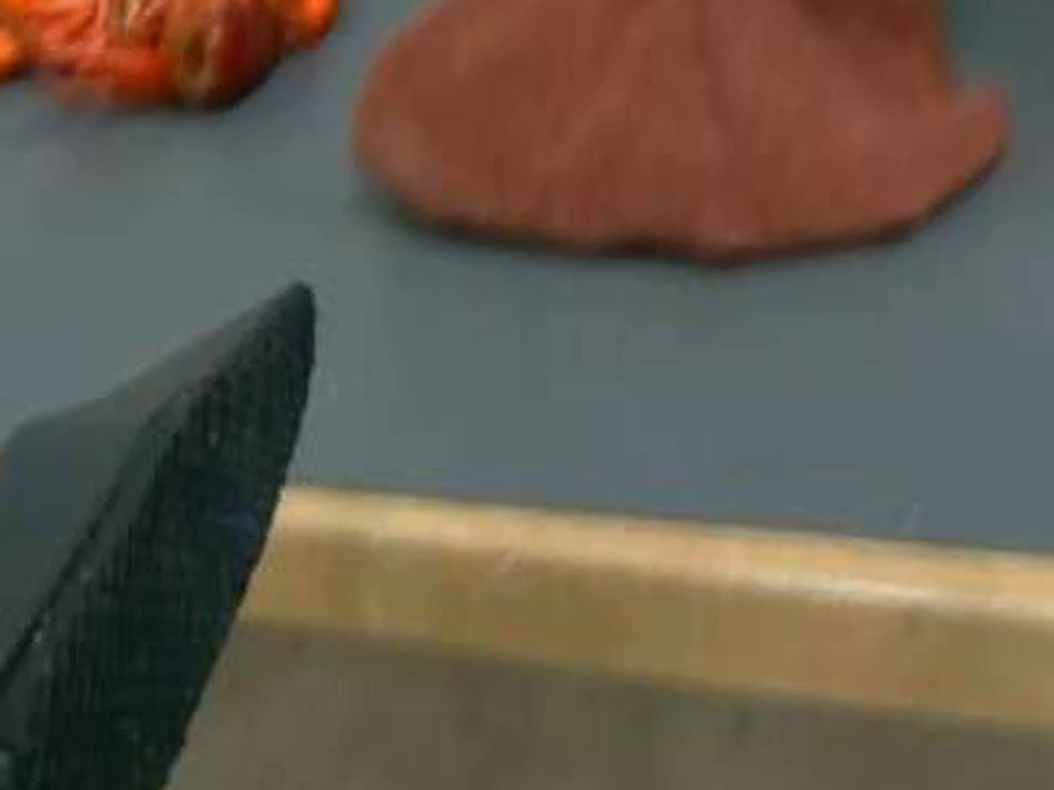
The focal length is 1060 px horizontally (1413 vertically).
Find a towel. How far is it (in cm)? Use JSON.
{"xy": [684, 62], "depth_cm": 25.5}
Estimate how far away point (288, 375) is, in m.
0.115
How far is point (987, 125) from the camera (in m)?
0.260
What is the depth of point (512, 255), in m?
0.258
